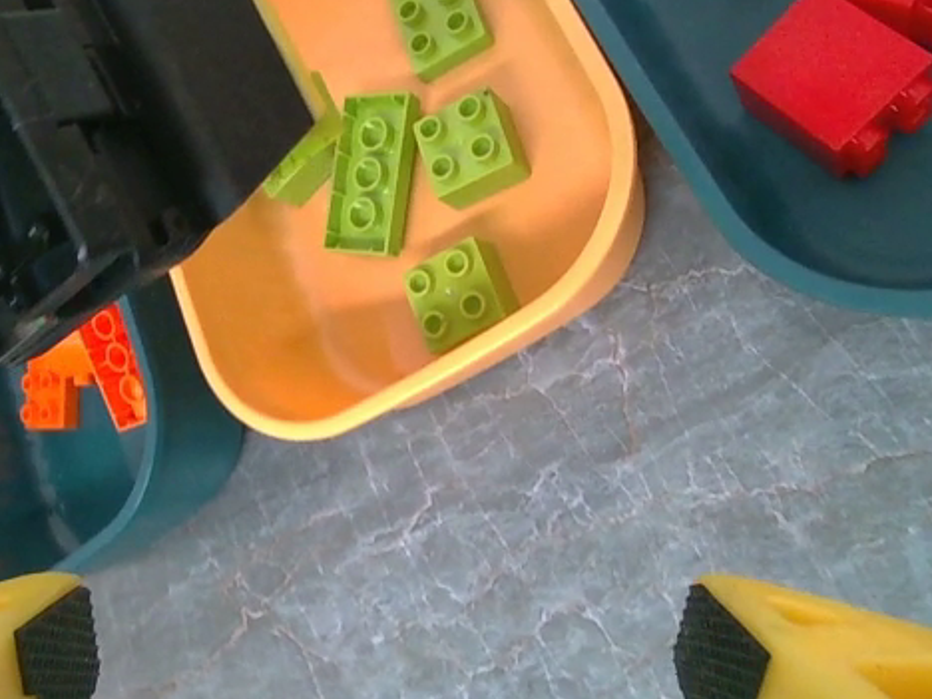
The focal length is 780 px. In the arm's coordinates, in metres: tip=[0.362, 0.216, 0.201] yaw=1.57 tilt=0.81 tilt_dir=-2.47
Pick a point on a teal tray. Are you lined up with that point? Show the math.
Teal tray: pixel (913, 239)
Spot straight below the gripper: (704, 503)
Offset right in the image ≈ 0.061 m
Offset up in the image ≈ 0.076 m
Image right, in the arm's axes = (cos(yaw), sin(yaw)) = (cos(1.57), sin(1.57)) = (0.001, 1.000)
Image up, in the arm's axes = (-sin(yaw), cos(yaw)) = (-1.000, 0.001)
Move = offset right * image right + offset up * image up = 0.061 * (0.001, 1.000) + 0.076 * (-1.000, 0.001) = (-0.076, 0.061) m
New position = tip + move = (0.362, 0.216) + (-0.076, 0.061) = (0.286, 0.277) m
Length of the move = sqrt((-0.076)^2 + 0.061^2) = 0.097 m
Lined up (within 0.02 m)? 0.097 >= 0.02, so no
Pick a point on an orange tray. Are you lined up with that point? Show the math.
Orange tray: pixel (305, 333)
Spot straight below the gripper: (704, 503)
Offset right in the image ≈ -0.150 m
Offset up in the image ≈ 0.063 m
Image right, in the arm's axes = (cos(yaw), sin(yaw)) = (cos(1.57), sin(1.57)) = (0.001, 1.000)
Image up, in the arm's axes = (-sin(yaw), cos(yaw)) = (-1.000, 0.001)
Move = offset right * image right + offset up * image up = -0.150 * (0.001, 1.000) + 0.063 * (-1.000, 0.001) = (-0.063, -0.150) m
New position = tip + move = (0.362, 0.216) + (-0.063, -0.150) = (0.299, 0.066) m
Length of the move = sqrt((-0.063)^2 + (-0.150)^2) = 0.163 m
Lined up (within 0.02 m)? 0.163 >= 0.02, so no
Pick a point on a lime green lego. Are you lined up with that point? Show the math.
Lime green lego: pixel (447, 34)
Spot straight below the gripper: (704, 503)
Offset right in the image ≈ -0.080 m
Offset up in the image ≈ 0.174 m
Image right, in the arm's axes = (cos(yaw), sin(yaw)) = (cos(1.57), sin(1.57)) = (0.001, 1.000)
Image up, in the arm's axes = (-sin(yaw), cos(yaw)) = (-1.000, 0.001)
Move = offset right * image right + offset up * image up = -0.080 * (0.001, 1.000) + 0.174 * (-1.000, 0.001) = (-0.174, -0.080) m
New position = tip + move = (0.362, 0.216) + (-0.174, -0.080) = (0.188, 0.136) m
Length of the move = sqrt((-0.174)^2 + (-0.080)^2) = 0.192 m
Lined up (within 0.02 m)? 0.192 >= 0.02, so no
